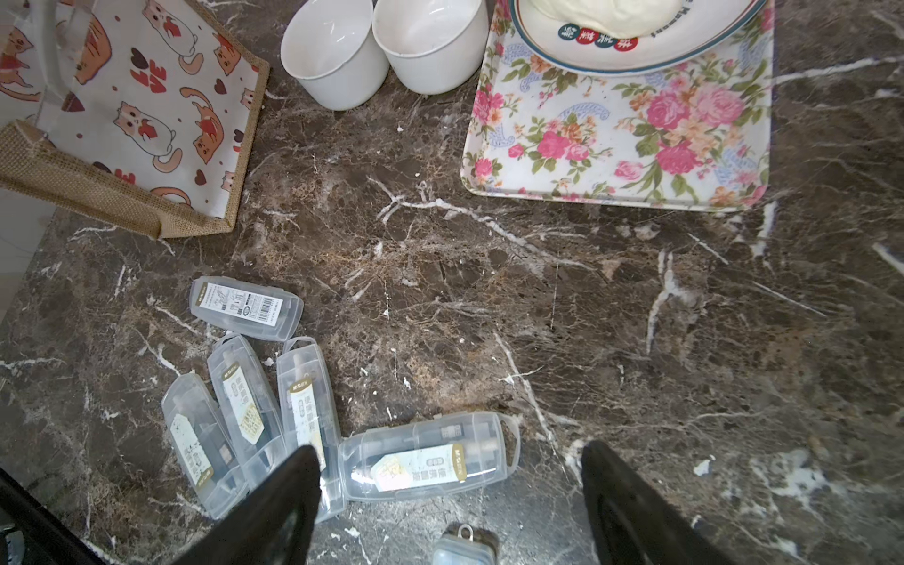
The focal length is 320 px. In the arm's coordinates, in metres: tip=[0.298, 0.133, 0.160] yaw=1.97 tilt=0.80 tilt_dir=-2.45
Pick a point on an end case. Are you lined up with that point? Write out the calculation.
End case: pixel (426, 464)
Spot straight below the gripper: (509, 416)
Gap right in the picture ≈ -0.059 m
Gap up in the picture ≈ -0.030 m
Picture right, in the arm's axes = (cos(yaw), sin(yaw)) = (cos(1.97), sin(1.97)) = (-0.389, 0.921)
Picture up, in the arm's axes = (-sin(yaw), cos(yaw)) = (-0.921, -0.389)
Move = gap right * picture right + gap up * picture up = -0.059 * (-0.389, 0.921) + (-0.030) * (-0.921, -0.389) = (0.051, -0.043) m
Goal = tip + move = (0.298, 0.133) + (0.051, -0.043) = (0.349, 0.090) m
Distance to move = sqrt(0.051^2 + (-0.043)^2) = 0.067 m
Lined up (within 0.02 m)? 0.067 >= 0.02, so no
